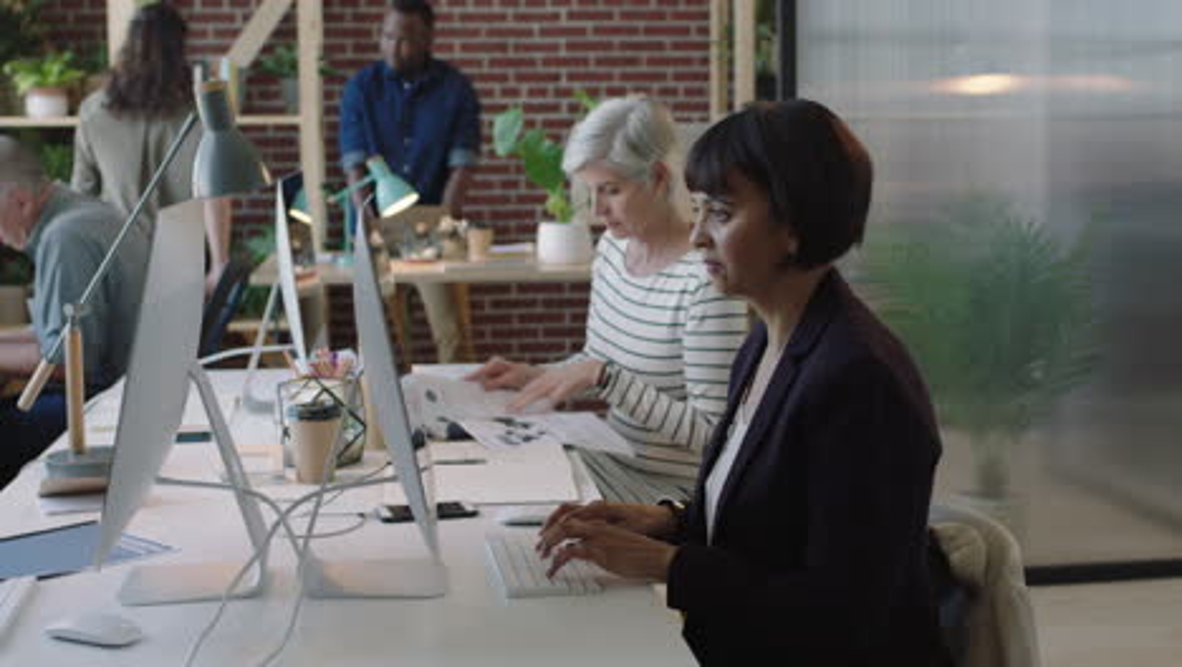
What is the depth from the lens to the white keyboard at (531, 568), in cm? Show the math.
Opposite edges: (498, 579), (607, 574)
Physical size parallel to the image plane ≈ 13.5 cm
Size in the image = √((607 - 498)² + (579 - 574)²) = 109 px
Focal length ≈ 1500 px
Distance from the camera = focal length · physical size / size in the image = 1500 · 13.5 / 109 = 185.8 cm
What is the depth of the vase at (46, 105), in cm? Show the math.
Opposite edges: (23, 103), (69, 103)
Physical size parallel to the image plane ≈ 18.5 cm
Size in the image = 69 - 23 = 46 px
Distance from the camera = focal length · physical size / size in the image = 1500 · 18.5 / 46 = 603.3 cm
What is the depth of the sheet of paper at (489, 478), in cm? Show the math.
Opposite edges: (382, 488), (576, 491)
Physical size parallel to the image plane ≈ 30.8 cm
Size in the image = √((576 - 382)² + (491 - 488)²) = 194 px
Distance from the camera = focal length · physical size / size in the image = 1500 · 30.8 / 194 = 238.1 cm
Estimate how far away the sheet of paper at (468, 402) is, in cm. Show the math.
Opposite edges: (406, 404), (520, 413)
Physical size parallel to the image plane ≈ 21.7 cm
Size in the image = √((520 - 406)² + (413 - 404)²) = 114 px
Distance from the camera = focal length · physical size / size in the image = 1500 · 21.7 / 114 = 285.5 cm
